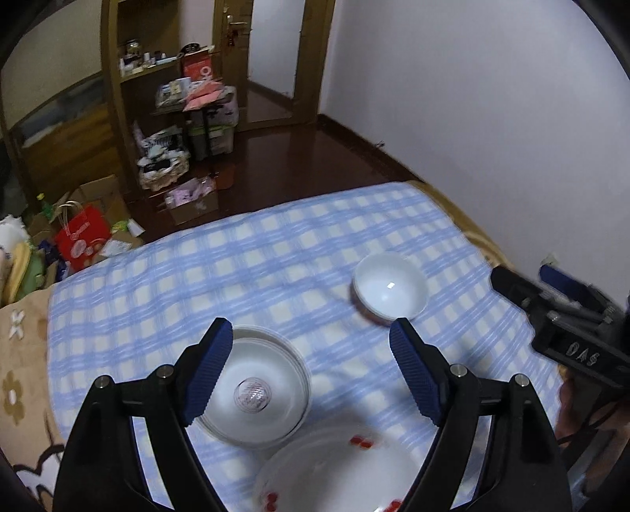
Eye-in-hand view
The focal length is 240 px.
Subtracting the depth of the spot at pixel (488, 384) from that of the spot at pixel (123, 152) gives 781 mm.
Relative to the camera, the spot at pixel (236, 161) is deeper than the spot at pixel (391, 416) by 1173 mm.
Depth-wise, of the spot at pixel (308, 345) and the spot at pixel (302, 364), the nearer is the spot at pixel (302, 364).
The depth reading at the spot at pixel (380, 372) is 283 mm.
